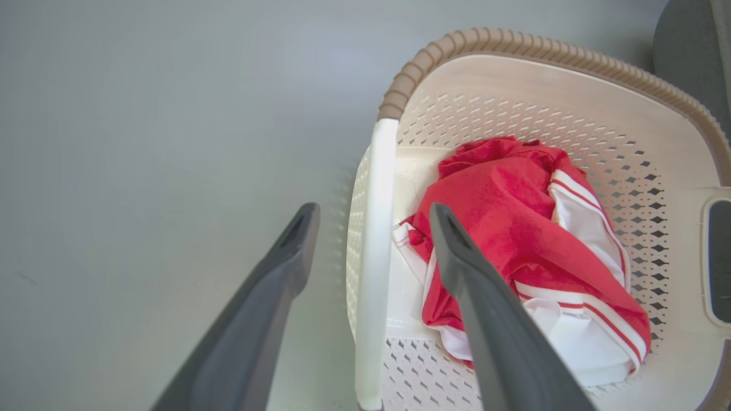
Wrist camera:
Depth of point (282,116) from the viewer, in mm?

Point (282,116) sits 243 mm from the camera.

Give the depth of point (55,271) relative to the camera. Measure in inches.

In this image, the depth of point (55,271) is roughly 7.4 in.

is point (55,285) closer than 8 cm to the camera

No

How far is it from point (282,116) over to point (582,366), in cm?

Point (282,116) and point (582,366) sit about 30.1 cm from each other.

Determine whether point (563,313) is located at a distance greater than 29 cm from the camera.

No

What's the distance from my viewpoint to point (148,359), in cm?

Point (148,359) sits 20.0 cm from the camera.

